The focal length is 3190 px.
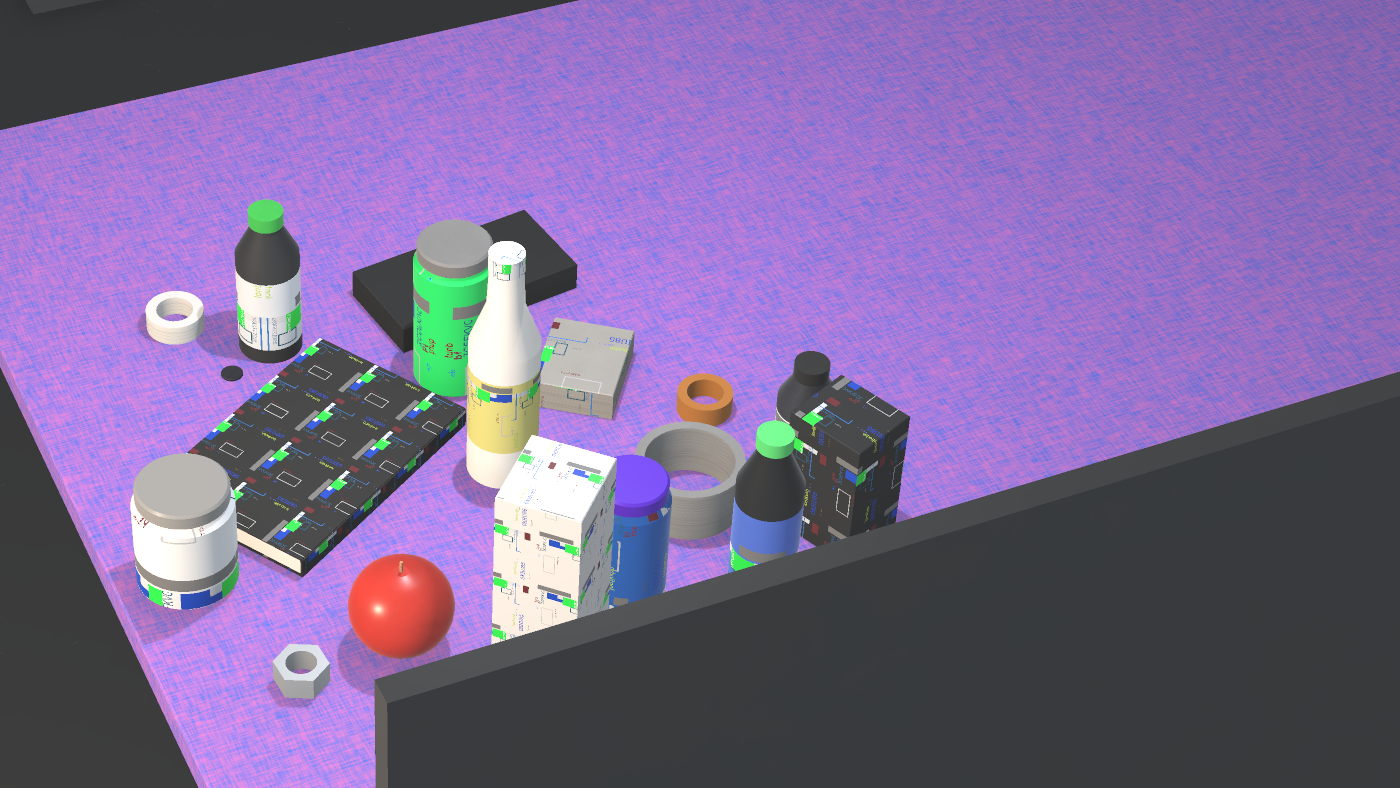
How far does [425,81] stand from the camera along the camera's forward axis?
3.096 metres

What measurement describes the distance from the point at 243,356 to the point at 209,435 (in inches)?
4.95

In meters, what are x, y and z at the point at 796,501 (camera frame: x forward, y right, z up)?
(2.515, 0.076, -0.085)

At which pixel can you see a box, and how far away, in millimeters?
(848, 460), 2562 millimeters

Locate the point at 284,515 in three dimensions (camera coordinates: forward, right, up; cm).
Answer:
(261.0, -34.0, -9.9)

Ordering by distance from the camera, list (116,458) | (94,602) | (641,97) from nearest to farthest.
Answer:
(116,458), (641,97), (94,602)

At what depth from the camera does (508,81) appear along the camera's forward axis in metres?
3.104

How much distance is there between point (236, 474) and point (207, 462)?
11.6 centimetres

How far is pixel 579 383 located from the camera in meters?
2.739

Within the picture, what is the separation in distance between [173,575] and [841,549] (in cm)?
77.3

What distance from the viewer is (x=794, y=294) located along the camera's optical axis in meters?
2.889

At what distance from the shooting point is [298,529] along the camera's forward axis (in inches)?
102.33

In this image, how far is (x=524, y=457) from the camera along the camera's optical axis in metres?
2.400

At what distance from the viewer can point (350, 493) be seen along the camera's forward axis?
2634 mm

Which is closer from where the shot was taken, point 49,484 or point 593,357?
point 593,357

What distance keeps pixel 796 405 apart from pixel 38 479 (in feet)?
4.159

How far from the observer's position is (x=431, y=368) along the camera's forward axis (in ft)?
8.972

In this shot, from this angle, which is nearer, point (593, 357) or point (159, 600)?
point (159, 600)
